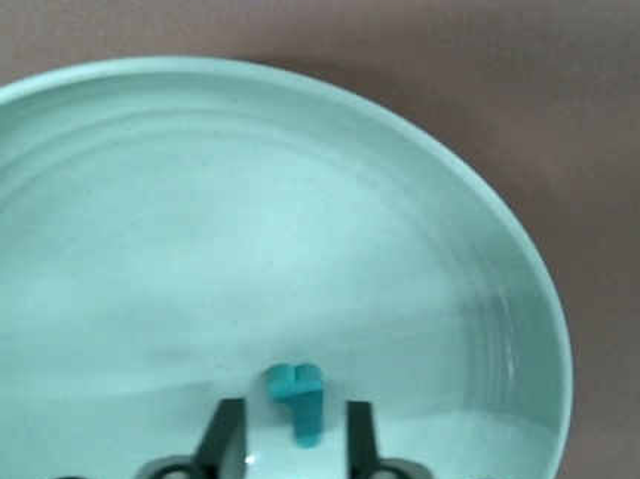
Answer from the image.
Prompt: The point at (532,226) and the point at (58,8): which is further from the camera?
Response: the point at (532,226)

Prompt: Find the distance between the point at (634,30) and the green plate at (80,242).
Response: about 15.5 cm

Prompt: How far is the point at (58,8) from the point at (532,226)?
Response: about 13.6 cm

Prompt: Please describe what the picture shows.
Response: A small teal object shaped like the numeral one lies in a pale green, round dish on a brown surface, with two dark gripper fingers at the bottom edge.

Prompt: For this image, determine the depth of the green plate at (80,242).
Response: about 15.5 cm

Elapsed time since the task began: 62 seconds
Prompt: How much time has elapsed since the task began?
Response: 62 seconds.

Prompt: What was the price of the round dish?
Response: The photo cannot tell that.

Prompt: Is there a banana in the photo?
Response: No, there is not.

